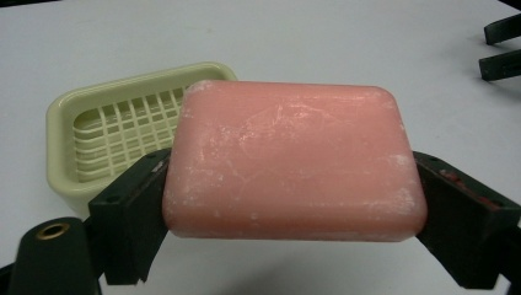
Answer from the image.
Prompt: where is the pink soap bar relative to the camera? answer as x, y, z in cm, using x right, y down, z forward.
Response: (0.9, 0.6, 7.3)

